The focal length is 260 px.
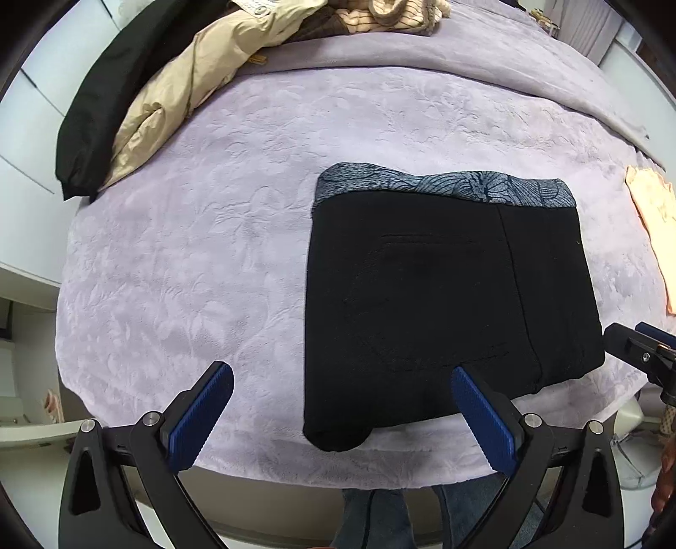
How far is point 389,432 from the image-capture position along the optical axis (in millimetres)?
171

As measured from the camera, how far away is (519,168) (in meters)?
0.24

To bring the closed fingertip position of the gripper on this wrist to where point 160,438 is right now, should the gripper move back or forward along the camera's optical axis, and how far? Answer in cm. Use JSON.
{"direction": "back", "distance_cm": 7.3}

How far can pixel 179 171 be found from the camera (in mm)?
278

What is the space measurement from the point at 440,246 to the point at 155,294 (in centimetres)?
29.0

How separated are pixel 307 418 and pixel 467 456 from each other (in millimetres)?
138

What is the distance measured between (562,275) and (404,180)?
0.16 m

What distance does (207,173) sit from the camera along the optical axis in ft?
0.89

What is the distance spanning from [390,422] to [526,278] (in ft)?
0.48

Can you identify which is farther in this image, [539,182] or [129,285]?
[129,285]

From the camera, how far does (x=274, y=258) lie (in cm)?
24.2

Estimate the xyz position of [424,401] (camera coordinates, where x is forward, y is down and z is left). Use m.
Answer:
(0.152, 0.074, -0.057)

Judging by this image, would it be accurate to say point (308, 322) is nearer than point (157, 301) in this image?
Yes

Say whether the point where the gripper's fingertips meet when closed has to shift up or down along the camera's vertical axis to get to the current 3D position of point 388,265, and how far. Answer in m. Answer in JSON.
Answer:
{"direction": "up", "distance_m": 0.050}

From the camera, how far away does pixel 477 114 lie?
9.87 inches

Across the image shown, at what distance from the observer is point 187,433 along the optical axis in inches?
2.59

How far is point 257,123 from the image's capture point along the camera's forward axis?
0.27 m

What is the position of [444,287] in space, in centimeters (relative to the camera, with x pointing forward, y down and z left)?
(16.9, -0.1, -7.4)

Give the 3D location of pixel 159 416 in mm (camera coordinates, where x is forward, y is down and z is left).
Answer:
(65, 43, 60)

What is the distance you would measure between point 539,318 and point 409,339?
110 millimetres

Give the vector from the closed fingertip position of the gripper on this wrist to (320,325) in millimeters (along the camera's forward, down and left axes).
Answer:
(38, -11, 10)

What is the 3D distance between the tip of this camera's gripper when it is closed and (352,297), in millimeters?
50

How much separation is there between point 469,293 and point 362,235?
0.09 m

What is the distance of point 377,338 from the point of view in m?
0.16
